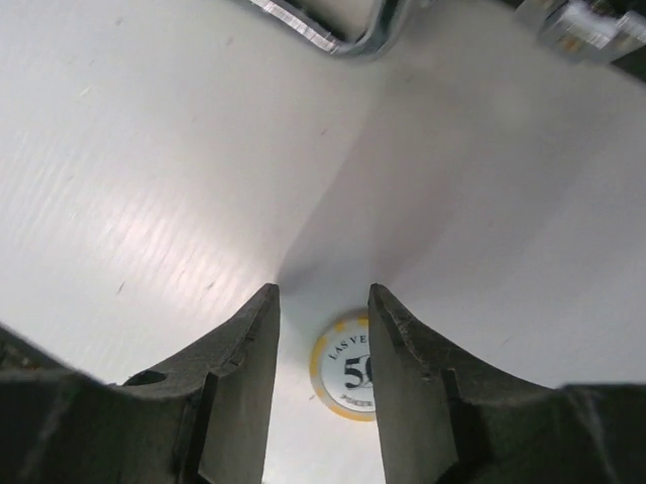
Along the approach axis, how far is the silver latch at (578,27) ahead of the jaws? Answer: approximately 2.0 cm
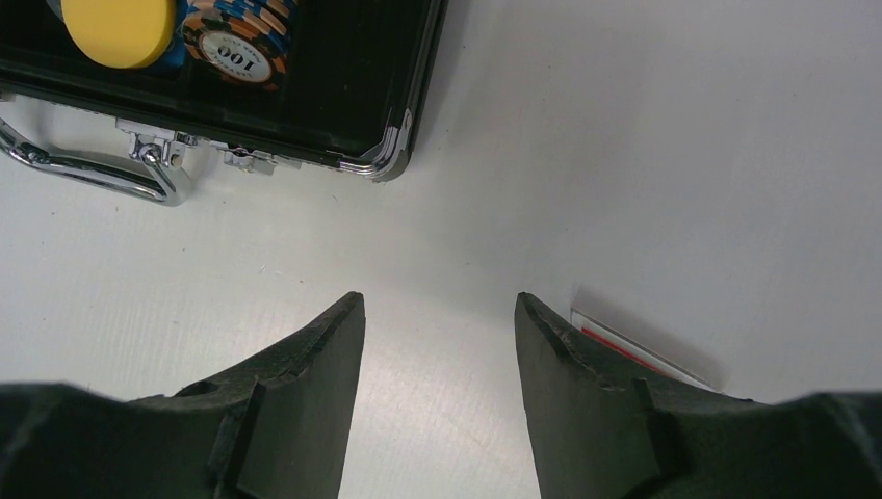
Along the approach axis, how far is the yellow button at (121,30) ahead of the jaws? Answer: approximately 10.5 cm
